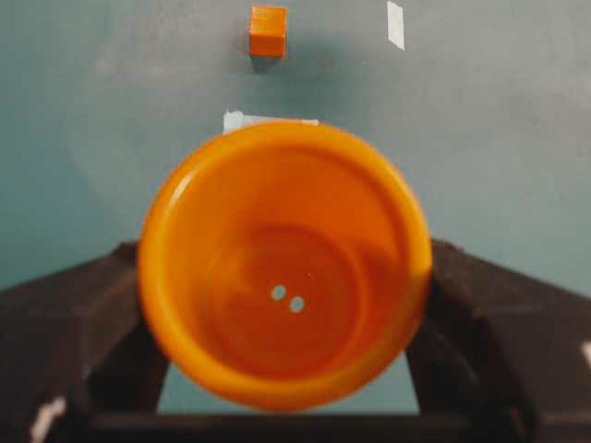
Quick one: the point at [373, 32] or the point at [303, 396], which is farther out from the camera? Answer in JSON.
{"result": "point at [373, 32]"}

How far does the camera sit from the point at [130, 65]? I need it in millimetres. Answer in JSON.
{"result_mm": 428}

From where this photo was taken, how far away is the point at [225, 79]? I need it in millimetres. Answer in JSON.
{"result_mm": 426}

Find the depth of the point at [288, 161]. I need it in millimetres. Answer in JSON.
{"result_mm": 133}

